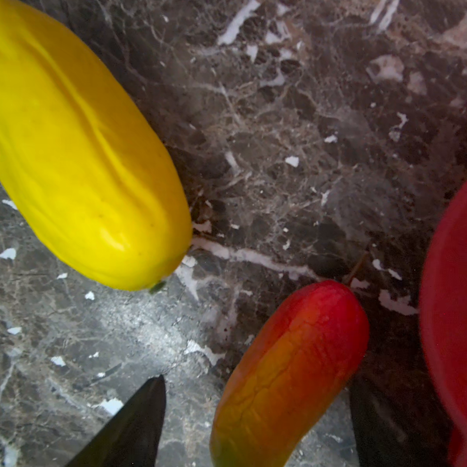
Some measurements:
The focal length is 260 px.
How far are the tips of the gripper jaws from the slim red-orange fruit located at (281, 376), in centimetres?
About 1.2 cm.

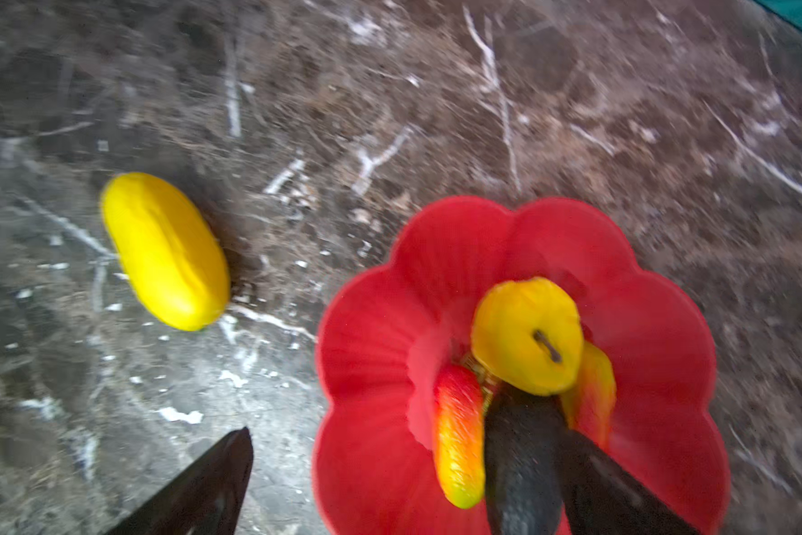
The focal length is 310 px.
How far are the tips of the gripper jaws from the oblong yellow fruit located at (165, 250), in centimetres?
About 18.7 cm.

